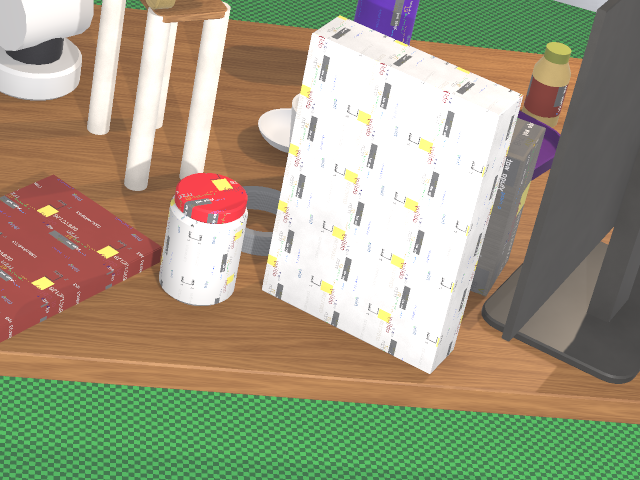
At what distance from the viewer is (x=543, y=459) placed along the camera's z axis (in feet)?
9.900

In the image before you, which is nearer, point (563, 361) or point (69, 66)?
point (563, 361)

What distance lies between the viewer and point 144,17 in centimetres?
228.8

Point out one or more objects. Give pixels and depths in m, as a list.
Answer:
- jar (203, 239): 1.774 m

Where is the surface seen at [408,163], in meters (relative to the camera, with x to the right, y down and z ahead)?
(0.081, -0.070, 1.708)

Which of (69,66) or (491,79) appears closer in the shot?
(69,66)

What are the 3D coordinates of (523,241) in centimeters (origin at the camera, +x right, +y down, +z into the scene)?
(22.1, 0.2, 202.4)

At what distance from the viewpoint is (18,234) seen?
1839 millimetres

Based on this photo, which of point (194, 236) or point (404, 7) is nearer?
point (194, 236)

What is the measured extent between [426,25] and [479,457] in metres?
1.466

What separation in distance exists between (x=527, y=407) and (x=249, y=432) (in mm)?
1181

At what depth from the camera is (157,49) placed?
6.158 ft

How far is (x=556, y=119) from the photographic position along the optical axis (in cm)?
223.9

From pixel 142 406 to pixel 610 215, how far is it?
1.292 meters

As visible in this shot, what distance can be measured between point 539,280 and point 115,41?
57.6 cm

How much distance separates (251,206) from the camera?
1.981 meters

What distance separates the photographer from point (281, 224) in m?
1.816

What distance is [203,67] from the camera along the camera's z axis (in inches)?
75.69
